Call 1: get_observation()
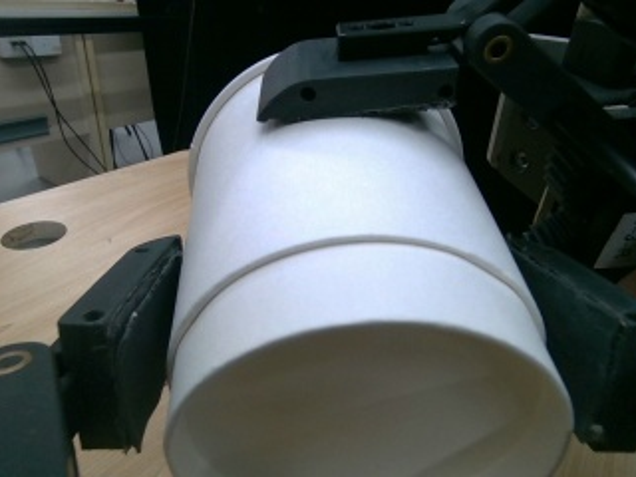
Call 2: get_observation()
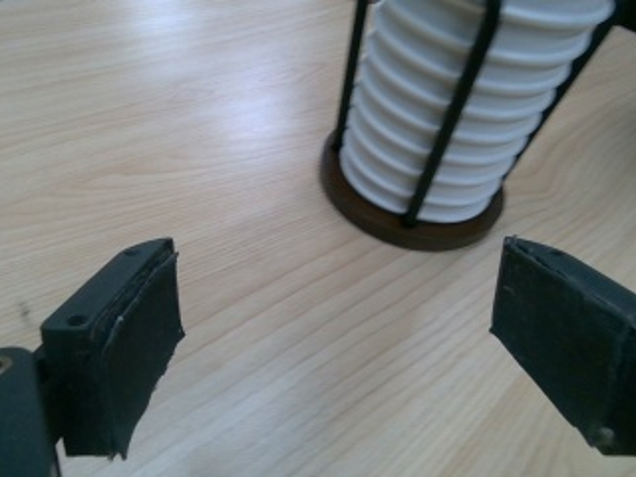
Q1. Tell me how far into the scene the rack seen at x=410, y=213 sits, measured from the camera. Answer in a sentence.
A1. The range from the camera to the rack seen at x=410, y=213 is 21.5 centimeters.

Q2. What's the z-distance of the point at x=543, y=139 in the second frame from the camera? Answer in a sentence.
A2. Relative to the camera, the point at x=543, y=139 in the second frame sits at a depth of 31.8 centimeters.

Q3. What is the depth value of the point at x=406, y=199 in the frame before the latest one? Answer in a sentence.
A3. In camera coordinates, the point at x=406, y=199 in the frame before the latest one has a depth of 6.5 centimeters.

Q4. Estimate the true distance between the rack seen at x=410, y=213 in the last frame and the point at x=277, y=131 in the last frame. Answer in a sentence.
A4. The Euclidean distance from the rack seen at x=410, y=213 in the last frame to the point at x=277, y=131 in the last frame measures 10.8 centimeters.

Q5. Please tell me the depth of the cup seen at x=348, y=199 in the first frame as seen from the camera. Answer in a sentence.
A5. The distance from the camera to the cup seen at x=348, y=199 in the first frame is 6.4 centimeters.

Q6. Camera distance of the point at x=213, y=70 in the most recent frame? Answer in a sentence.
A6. The distance from the camera to the point at x=213, y=70 in the most recent frame is 31.1 centimeters.

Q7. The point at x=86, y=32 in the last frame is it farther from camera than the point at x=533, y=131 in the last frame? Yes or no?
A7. Yes.

